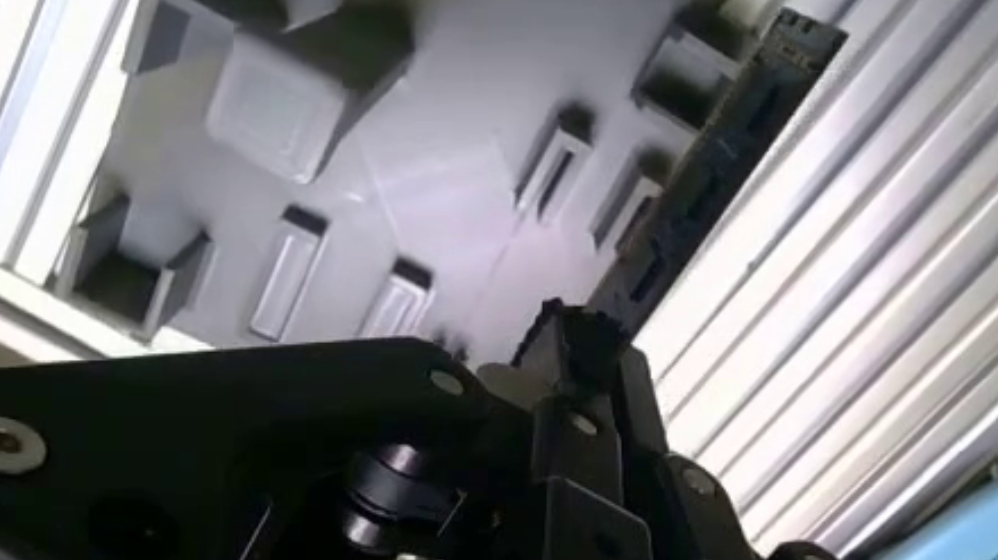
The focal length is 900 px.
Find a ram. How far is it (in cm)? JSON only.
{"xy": [724, 150], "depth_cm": 14.6}
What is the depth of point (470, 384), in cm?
11.4
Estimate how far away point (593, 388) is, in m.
0.14
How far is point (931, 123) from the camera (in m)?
0.35
